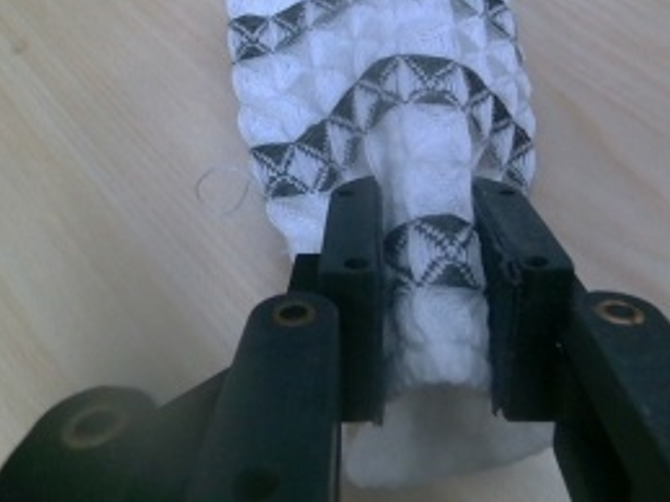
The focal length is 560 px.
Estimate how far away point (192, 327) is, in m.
0.139
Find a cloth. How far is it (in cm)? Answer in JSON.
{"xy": [381, 81], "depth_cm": 10.7}
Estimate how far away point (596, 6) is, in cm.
18.9
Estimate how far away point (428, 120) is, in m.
0.098
